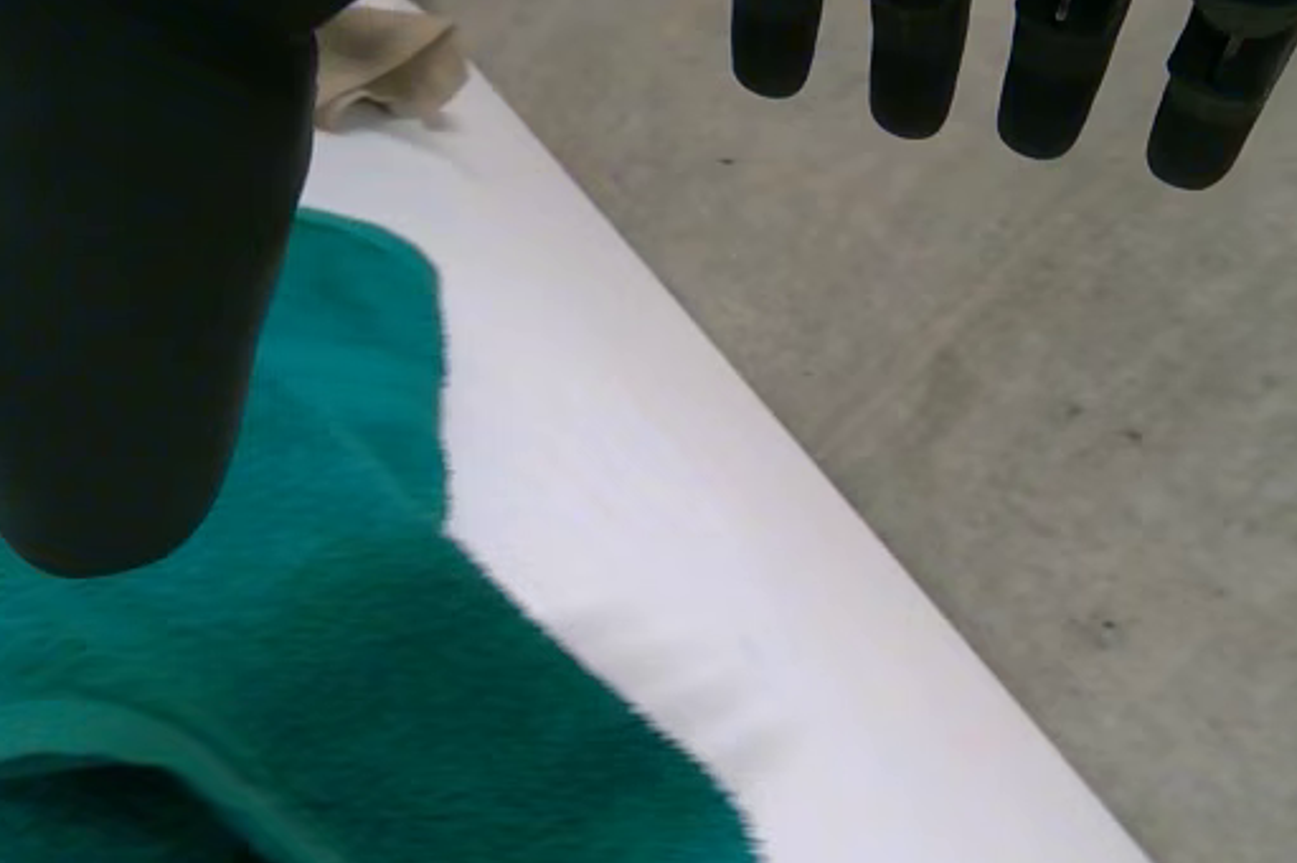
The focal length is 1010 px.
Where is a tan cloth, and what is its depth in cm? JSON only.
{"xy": [394, 59], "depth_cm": 58.5}
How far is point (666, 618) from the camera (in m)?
0.416
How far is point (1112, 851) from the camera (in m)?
0.576
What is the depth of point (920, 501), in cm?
67.7
